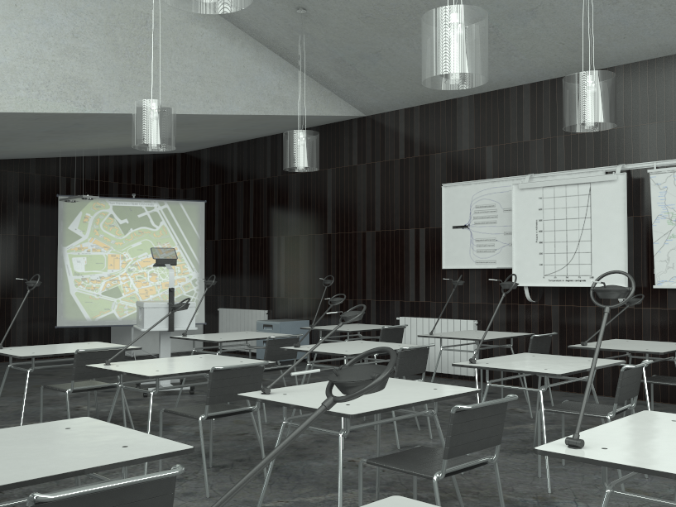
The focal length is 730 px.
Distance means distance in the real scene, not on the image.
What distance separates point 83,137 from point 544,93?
5199mm

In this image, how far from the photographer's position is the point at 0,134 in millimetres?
7442

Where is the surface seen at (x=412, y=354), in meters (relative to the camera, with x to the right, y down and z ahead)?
(0.52, 0.71, 5.15)

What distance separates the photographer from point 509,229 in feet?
26.1

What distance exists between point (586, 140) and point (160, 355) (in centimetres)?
483

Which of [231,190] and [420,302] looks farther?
[231,190]

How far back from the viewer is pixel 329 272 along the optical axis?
32.2 feet

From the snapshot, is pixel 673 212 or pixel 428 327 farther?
pixel 428 327

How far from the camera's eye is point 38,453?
2.15m

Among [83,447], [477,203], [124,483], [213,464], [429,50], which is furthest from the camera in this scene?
[477,203]

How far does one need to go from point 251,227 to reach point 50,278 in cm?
295

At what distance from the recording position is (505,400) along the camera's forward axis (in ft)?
9.50

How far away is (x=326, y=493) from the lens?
3.99 meters

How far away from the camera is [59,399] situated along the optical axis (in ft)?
22.8

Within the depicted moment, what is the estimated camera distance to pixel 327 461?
467 cm

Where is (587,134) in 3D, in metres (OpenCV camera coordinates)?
(2.51, -1.20, 7.44)

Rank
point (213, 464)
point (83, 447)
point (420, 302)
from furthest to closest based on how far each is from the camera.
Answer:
1. point (420, 302)
2. point (213, 464)
3. point (83, 447)

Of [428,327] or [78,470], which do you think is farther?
[428,327]

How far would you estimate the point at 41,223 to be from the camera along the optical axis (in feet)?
34.1

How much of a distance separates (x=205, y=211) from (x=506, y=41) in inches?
237

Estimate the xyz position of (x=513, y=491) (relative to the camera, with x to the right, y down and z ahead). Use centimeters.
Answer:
(96, 131, 404)

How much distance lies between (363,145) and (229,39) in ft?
7.75

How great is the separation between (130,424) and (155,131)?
2.35m
